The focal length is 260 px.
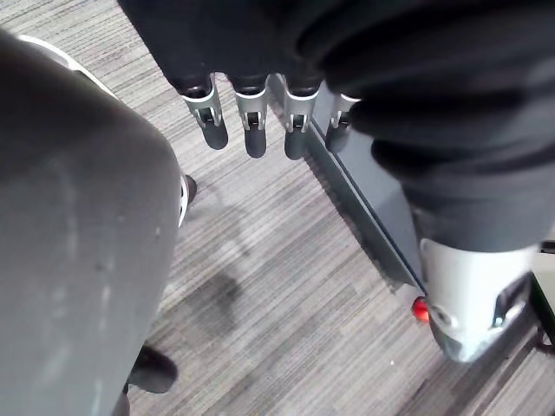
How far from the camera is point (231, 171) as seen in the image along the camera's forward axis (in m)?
0.601

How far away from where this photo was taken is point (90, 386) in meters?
0.099

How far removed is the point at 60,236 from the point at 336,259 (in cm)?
60.7

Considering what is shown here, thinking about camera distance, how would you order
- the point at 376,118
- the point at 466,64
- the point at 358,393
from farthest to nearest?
the point at 358,393 > the point at 376,118 > the point at 466,64

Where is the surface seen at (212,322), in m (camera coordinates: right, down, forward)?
(-0.157, 0.232, 0.571)

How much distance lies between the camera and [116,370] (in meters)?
0.115

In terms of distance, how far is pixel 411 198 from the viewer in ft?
0.254

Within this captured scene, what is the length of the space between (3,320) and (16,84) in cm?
6.7

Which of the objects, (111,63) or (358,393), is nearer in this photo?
(111,63)

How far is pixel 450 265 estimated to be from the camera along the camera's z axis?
0.080 meters

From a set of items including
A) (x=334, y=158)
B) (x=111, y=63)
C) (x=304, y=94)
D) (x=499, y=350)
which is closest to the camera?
(x=304, y=94)

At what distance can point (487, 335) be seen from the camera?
0.308 feet

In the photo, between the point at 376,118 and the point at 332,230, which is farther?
the point at 332,230

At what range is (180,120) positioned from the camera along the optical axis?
580 mm

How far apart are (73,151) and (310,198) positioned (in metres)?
0.570

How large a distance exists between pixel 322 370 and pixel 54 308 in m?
0.656

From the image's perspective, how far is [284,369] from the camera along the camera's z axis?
1.975ft

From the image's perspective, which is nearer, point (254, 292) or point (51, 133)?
point (51, 133)

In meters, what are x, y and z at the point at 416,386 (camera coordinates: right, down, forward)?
(0.335, 0.439, 0.681)

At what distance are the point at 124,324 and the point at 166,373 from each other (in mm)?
533

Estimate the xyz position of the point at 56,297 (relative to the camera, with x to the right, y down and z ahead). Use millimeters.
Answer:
(-72, 26, 83)

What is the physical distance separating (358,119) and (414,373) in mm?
809

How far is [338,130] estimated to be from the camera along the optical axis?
151mm
